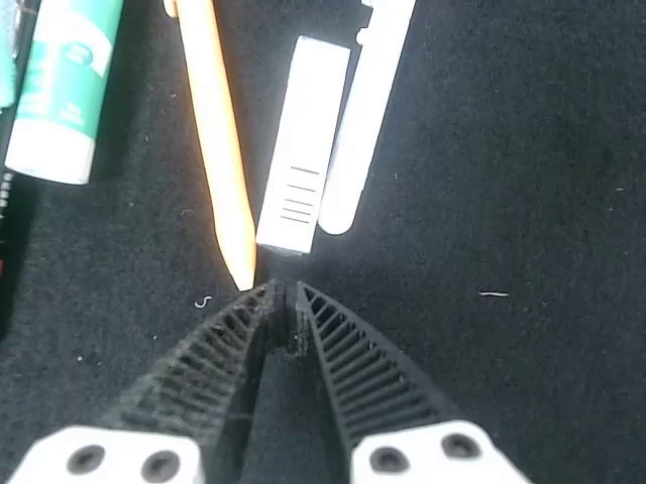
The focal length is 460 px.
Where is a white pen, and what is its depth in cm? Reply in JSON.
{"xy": [363, 111], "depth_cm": 14.0}
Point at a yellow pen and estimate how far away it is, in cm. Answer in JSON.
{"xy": [218, 141], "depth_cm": 13.4}
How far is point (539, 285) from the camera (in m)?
0.147
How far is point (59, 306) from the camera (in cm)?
13.3
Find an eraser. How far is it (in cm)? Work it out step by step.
Position in the image: (301, 141)
Endpoints: (282, 248), (324, 41)
Size in the image = √((324 − 282)² + (248 − 41)²) = 211 px
True size ≈ 6.0 cm
Distance = focal length × true size / size in the image = 460 × 6.0 / 211 = 13.1 cm
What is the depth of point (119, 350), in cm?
13.4
